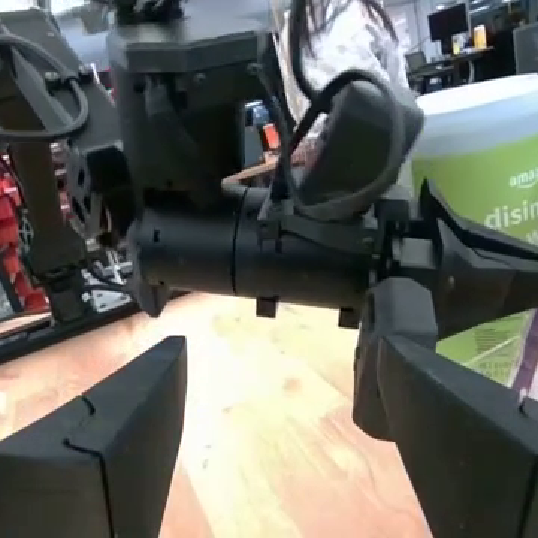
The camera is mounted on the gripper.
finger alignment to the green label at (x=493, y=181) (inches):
right 5.6 and up 0.2
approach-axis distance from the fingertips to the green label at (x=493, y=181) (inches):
7.4
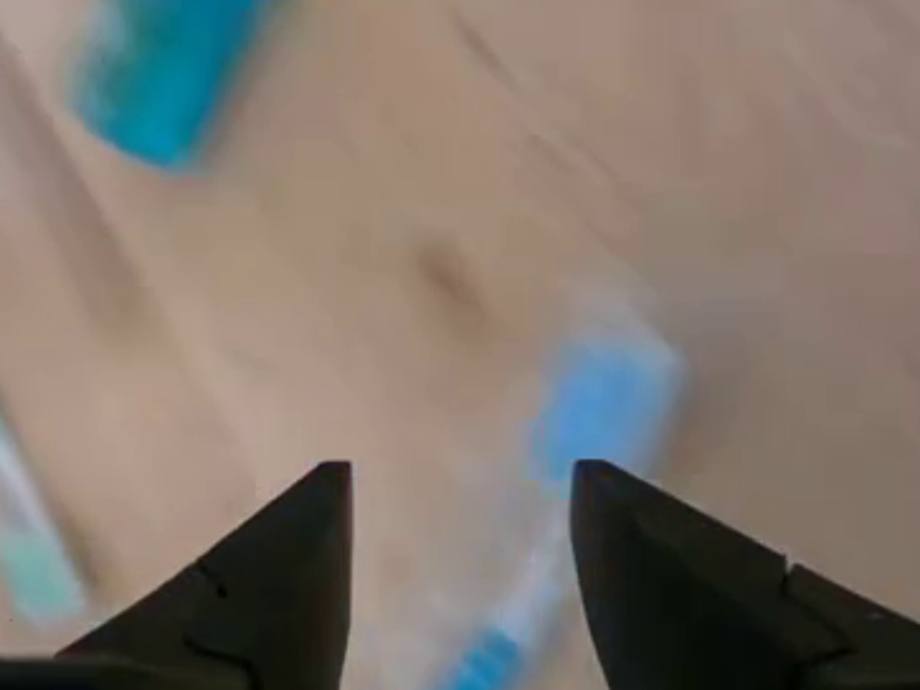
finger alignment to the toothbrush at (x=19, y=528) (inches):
left 5.2 and down 3.8
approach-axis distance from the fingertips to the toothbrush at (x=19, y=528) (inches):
5.5
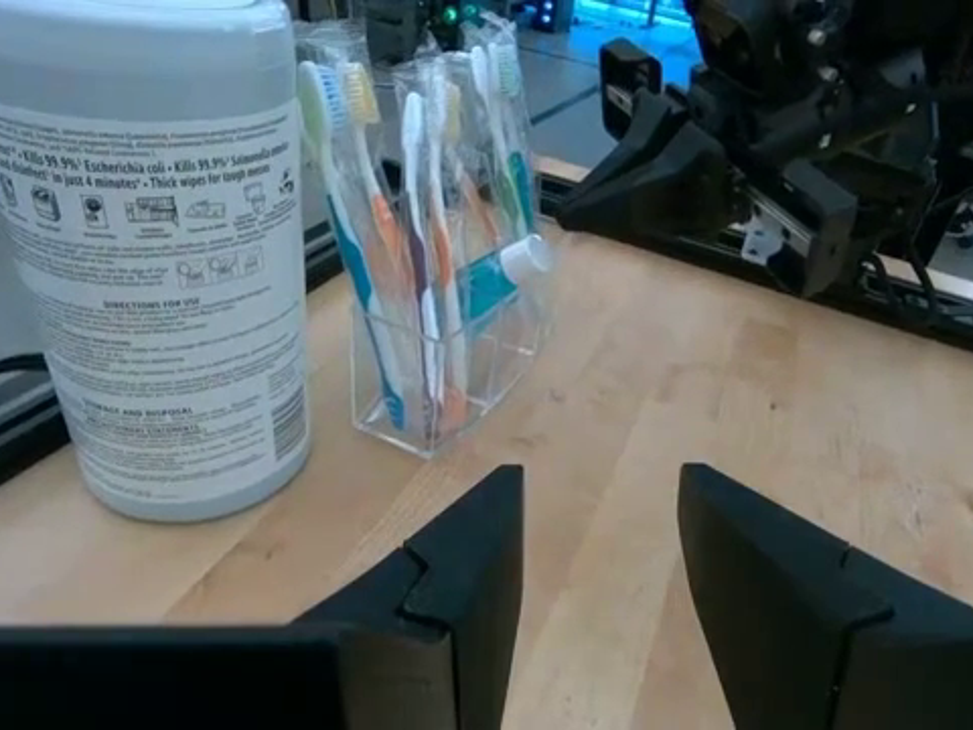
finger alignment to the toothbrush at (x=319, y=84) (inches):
left 3.8 and up 2.9
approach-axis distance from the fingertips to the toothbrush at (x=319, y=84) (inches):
7.2
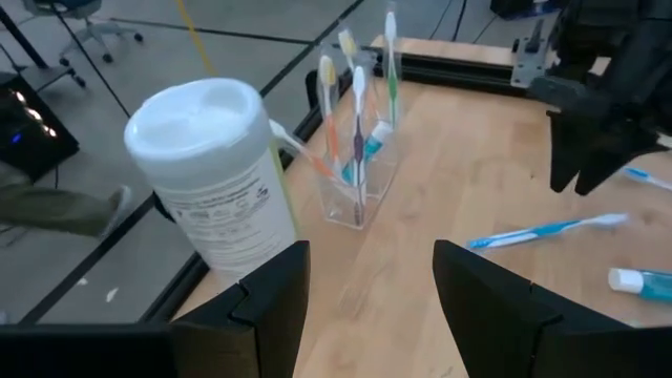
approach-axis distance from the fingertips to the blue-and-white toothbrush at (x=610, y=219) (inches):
10.4
